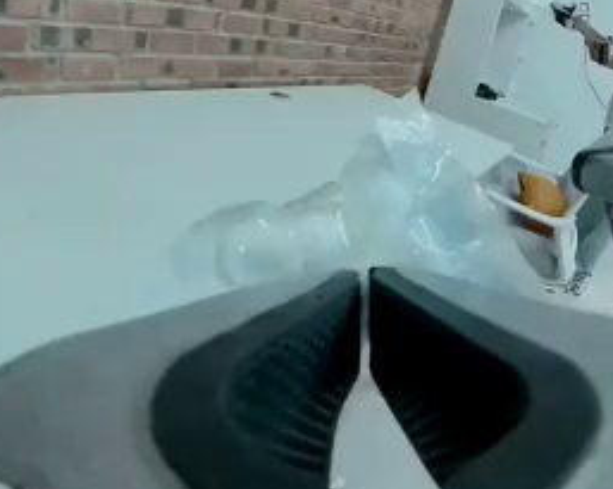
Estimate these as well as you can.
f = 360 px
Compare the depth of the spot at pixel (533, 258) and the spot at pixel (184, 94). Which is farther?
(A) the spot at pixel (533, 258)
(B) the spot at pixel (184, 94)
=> (A)
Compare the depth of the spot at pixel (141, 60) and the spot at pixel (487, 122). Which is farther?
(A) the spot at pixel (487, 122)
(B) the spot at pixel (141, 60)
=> (A)
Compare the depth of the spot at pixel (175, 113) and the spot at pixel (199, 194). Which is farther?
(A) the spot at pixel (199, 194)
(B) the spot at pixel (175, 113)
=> (B)
